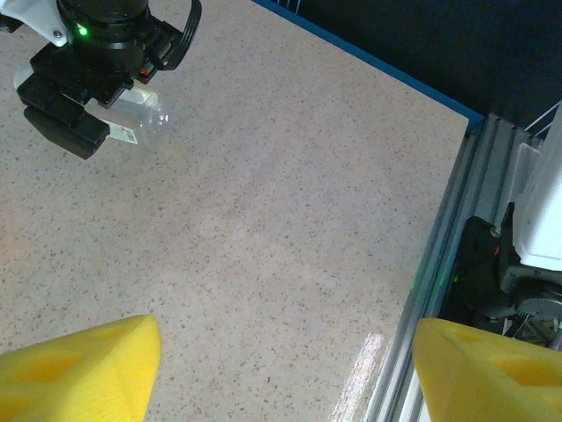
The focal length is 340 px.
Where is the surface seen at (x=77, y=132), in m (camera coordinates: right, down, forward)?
(-0.163, -0.063, 0.272)

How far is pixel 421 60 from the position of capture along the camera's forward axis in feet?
1.793

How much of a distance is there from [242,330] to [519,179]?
0.450 meters

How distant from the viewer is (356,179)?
44.5cm

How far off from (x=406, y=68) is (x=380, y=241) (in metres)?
0.330

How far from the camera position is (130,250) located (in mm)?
352

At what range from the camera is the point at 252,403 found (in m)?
0.311

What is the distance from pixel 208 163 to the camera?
0.414 metres

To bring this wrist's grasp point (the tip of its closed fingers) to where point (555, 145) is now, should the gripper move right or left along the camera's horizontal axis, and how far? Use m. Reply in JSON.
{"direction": "right", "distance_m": 0.169}

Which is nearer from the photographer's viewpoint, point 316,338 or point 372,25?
point 316,338

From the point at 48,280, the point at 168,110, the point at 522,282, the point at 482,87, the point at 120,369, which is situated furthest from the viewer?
the point at 482,87

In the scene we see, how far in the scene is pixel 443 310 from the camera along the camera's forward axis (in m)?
0.385

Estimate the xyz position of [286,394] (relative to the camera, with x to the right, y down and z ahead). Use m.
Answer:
(0.005, 0.173, 0.319)

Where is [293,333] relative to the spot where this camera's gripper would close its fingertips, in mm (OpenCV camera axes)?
(12, 90, 252)

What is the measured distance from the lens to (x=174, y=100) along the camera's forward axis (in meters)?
0.447

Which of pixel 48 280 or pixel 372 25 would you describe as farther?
pixel 372 25

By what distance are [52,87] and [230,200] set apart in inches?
7.85

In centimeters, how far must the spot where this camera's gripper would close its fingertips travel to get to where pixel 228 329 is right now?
26.2

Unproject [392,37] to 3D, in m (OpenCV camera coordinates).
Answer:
(0.177, -0.276, 0.541)

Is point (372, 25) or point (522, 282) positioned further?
point (372, 25)

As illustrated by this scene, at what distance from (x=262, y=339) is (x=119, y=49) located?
28.0 centimetres

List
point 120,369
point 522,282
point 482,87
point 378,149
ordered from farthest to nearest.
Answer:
1. point 482,87
2. point 378,149
3. point 522,282
4. point 120,369

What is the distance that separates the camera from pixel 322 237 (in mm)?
399

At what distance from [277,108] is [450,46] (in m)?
0.283

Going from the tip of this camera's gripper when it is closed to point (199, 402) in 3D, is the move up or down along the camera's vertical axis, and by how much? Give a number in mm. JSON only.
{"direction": "down", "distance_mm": 137}

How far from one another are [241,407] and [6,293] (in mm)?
241

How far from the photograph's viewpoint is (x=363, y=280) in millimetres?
385
